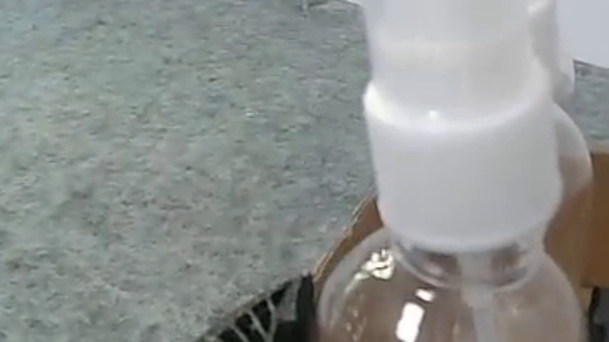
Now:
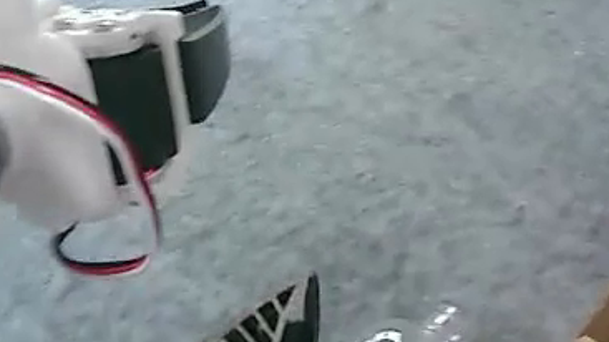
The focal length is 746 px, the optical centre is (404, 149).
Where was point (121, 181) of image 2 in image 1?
out of view
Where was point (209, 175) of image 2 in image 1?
out of view
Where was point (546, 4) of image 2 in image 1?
[211, 71]
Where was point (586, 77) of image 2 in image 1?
[259, 139]
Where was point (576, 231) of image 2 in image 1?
hidden
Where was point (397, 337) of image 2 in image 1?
out of view
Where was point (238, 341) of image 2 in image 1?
on the gripper
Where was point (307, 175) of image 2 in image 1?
out of view
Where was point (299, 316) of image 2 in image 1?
on the gripper
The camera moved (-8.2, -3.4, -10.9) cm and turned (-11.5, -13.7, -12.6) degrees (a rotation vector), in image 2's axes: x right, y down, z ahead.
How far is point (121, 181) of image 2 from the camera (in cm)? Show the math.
Same point in image 1: out of view, so can't triangulate
Depth ~ 19.0 cm
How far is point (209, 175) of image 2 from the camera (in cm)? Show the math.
Same point in image 1: out of view, so can't triangulate
Depth ~ 37.5 cm
